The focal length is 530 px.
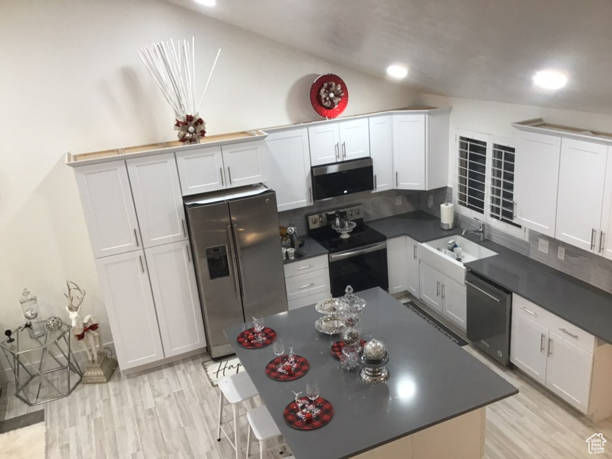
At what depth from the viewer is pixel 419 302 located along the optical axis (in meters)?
5.93

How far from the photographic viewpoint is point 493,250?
202 inches

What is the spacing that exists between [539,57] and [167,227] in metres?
3.32

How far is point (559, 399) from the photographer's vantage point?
426 centimetres

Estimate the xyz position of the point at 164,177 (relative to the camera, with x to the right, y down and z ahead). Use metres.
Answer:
(-1.24, -0.45, 4.66)

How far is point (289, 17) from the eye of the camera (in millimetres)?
3840

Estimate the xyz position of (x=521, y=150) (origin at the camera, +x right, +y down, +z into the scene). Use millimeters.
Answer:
(1766, -649, 4359)

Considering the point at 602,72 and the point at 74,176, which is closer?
the point at 602,72

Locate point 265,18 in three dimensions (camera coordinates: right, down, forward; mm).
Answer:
(-325, -1676, 4219)

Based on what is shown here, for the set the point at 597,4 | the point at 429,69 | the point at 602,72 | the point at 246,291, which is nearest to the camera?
the point at 597,4

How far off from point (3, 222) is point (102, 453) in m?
2.22

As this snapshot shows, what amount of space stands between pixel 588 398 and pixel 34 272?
4.79 m

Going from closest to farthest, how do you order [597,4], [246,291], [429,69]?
[597,4] < [429,69] < [246,291]

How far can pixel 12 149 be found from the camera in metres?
4.64

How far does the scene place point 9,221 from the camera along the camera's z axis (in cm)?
478

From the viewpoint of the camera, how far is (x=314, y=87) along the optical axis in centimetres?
529

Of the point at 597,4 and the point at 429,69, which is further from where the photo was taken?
the point at 429,69

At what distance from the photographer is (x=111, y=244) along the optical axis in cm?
466

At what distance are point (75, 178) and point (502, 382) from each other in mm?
3803

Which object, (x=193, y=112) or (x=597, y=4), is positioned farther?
(x=193, y=112)

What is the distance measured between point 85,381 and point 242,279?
1.77 meters

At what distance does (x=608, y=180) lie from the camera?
11.8 ft

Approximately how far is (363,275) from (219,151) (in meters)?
2.05
